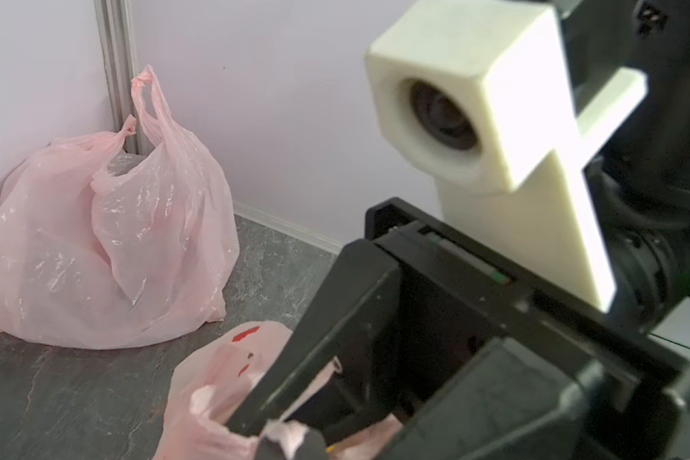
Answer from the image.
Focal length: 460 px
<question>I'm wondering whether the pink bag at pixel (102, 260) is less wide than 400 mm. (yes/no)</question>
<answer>yes</answer>
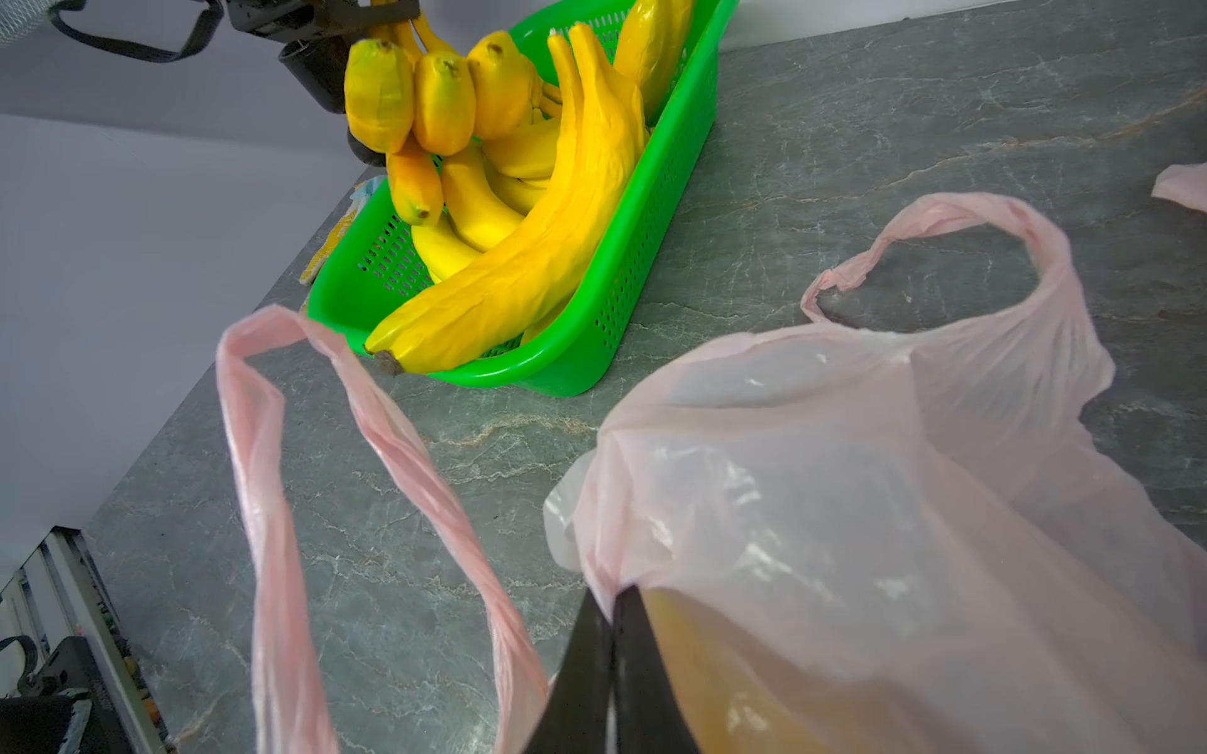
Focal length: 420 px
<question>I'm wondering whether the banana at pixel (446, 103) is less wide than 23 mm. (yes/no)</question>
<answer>no</answer>
